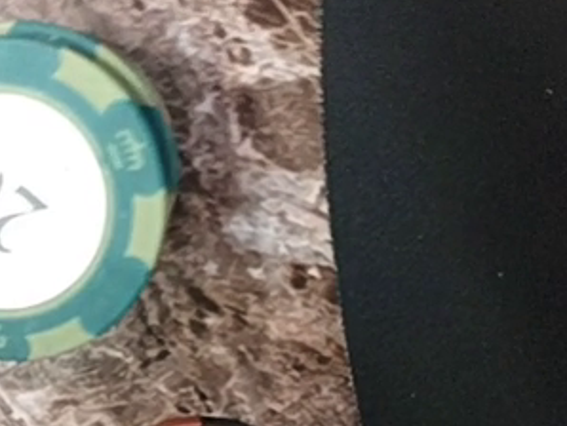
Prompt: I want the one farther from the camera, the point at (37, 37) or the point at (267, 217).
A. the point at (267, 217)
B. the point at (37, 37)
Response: A

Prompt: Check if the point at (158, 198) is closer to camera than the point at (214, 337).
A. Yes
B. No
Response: A

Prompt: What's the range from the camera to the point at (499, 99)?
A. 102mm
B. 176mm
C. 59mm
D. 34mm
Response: A

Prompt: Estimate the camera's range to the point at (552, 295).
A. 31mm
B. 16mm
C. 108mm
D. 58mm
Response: C

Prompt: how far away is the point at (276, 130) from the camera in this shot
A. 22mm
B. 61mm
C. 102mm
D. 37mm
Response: C

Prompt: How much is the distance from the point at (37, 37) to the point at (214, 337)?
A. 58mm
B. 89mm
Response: A

